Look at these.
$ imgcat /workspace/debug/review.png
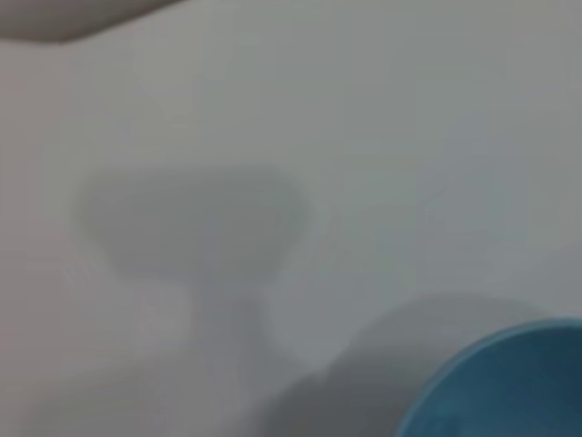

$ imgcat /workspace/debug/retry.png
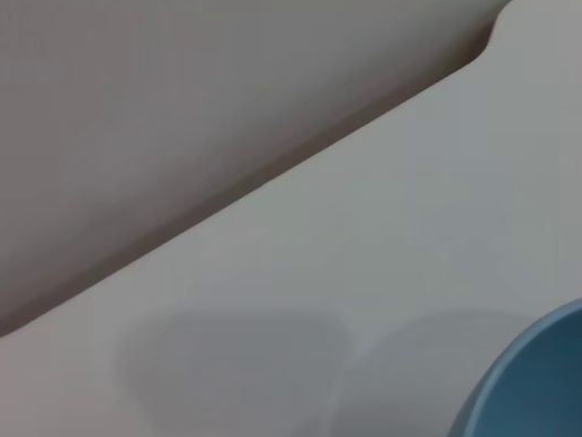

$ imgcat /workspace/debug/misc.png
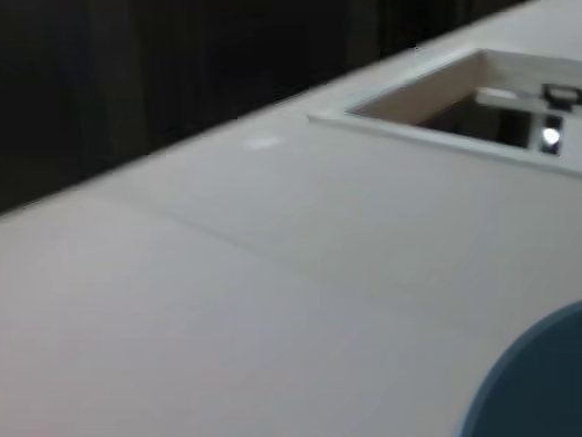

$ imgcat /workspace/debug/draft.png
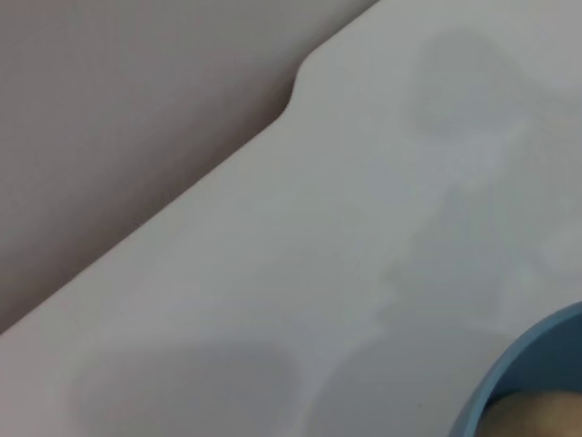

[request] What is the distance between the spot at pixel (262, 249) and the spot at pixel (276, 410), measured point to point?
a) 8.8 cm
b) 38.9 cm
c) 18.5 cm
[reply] a) 8.8 cm
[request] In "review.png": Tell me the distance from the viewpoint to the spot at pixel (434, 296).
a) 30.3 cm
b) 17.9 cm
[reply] a) 30.3 cm
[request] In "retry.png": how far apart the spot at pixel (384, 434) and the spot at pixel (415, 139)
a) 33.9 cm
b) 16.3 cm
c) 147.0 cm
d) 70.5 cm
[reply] b) 16.3 cm
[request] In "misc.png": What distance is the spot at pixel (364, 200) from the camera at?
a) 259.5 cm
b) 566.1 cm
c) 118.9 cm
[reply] c) 118.9 cm
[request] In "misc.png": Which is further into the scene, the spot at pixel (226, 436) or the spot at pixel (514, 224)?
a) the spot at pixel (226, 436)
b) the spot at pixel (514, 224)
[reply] b) the spot at pixel (514, 224)
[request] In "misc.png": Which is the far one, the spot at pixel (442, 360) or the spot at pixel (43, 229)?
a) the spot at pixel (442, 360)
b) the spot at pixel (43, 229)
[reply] b) the spot at pixel (43, 229)
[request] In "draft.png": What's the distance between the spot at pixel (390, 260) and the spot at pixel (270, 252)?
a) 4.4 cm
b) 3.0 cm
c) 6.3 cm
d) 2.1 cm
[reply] c) 6.3 cm
